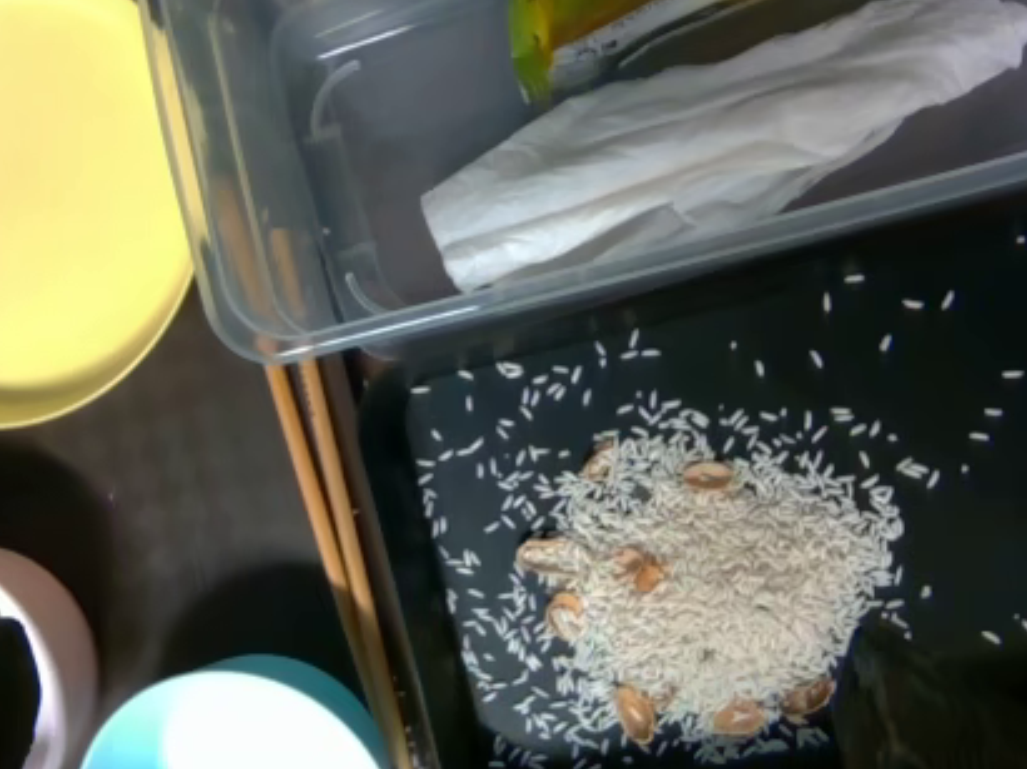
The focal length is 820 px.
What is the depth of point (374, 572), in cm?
31.7
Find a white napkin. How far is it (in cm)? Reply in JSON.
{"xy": [675, 154], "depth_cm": 26.7}
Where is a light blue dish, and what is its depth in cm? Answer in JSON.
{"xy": [236, 762], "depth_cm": 32.9}
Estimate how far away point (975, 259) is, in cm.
28.1
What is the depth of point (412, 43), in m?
0.303
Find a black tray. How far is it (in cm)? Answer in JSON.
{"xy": [1020, 547], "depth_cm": 28.4}
